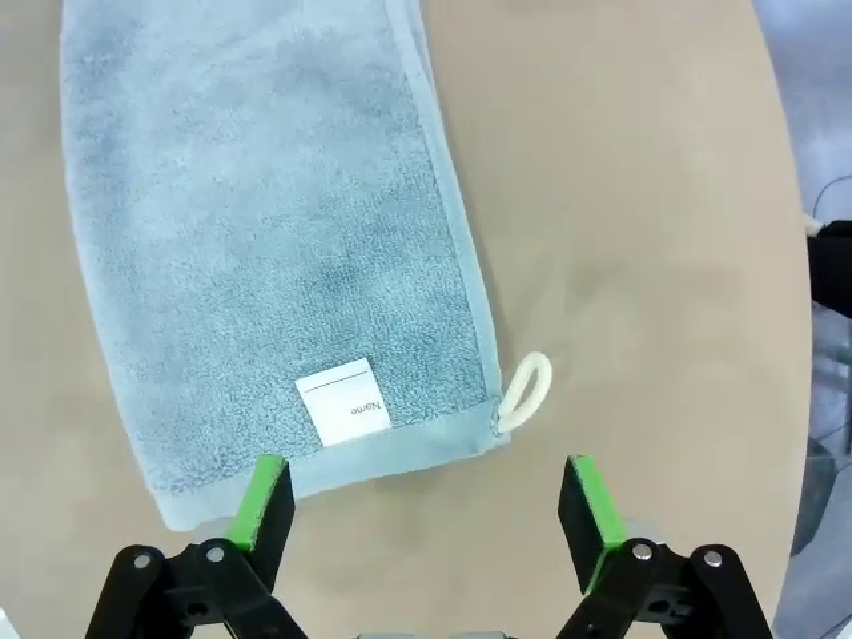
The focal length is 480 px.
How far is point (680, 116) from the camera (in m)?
0.190
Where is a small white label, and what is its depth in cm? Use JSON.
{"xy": [344, 402], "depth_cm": 20.2}
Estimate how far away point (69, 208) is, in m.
0.181
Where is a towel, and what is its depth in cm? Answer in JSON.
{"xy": [280, 265], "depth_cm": 19.1}
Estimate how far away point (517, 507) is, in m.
0.216
